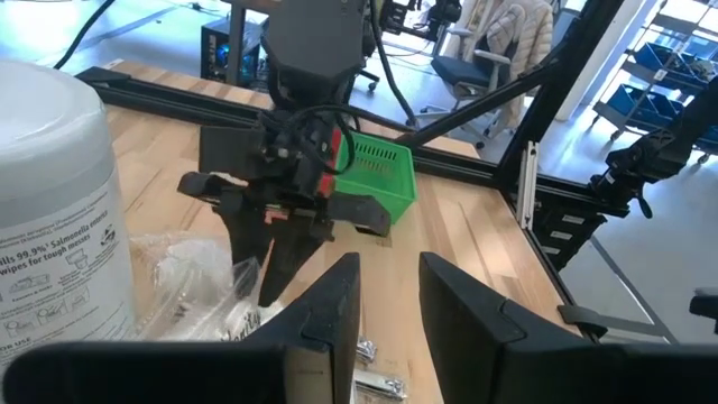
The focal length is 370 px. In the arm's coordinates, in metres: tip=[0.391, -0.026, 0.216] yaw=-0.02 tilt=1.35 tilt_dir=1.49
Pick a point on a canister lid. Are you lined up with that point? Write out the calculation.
Canister lid: at (56, 144)
Spot straight below the gripper: below the image
Gap right in the image ~ -0.130 m
Gap up in the image ~ 0.049 m
Image right, in the arm's axes = (cos(yaw), sin(yaw)) = (cos(-0.02), sin(-0.02)) = (1.000, -0.020)
Image up, in the arm's axes = (-sin(yaw), cos(yaw)) = (0.020, 1.000)
Move = gap right * image right + gap up * image up = -0.130 * (1.000, -0.020) + 0.049 * (0.020, 1.000) = (-0.129, 0.052) m
Target = tip + move = (0.391, -0.026) + (-0.129, 0.052) = (0.262, 0.026) m
Distance to move = sqrt((-0.129)**2 + 0.052**2) = 0.139 m
Lined up (within 0.02 m)? 0.139 >= 0.02, so no
